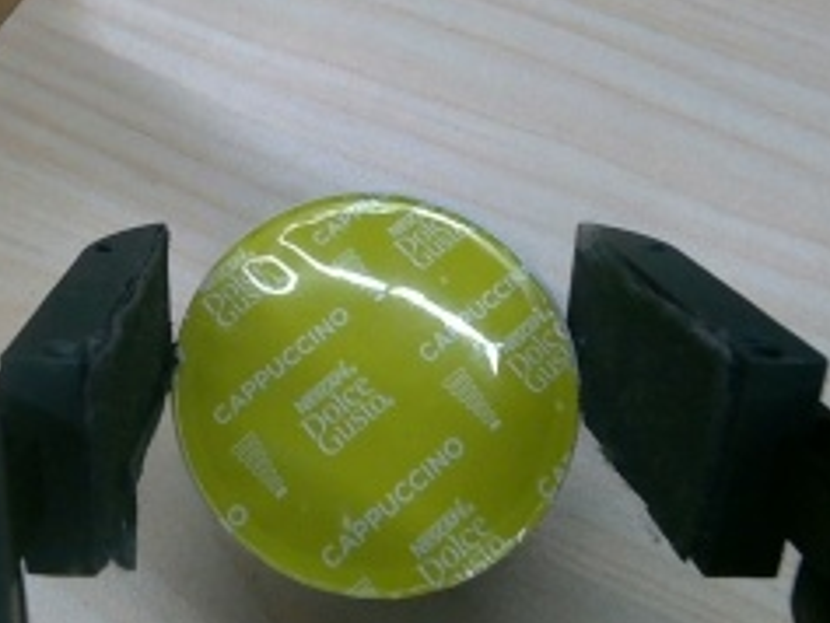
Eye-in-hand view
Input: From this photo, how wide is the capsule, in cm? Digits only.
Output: 4.4
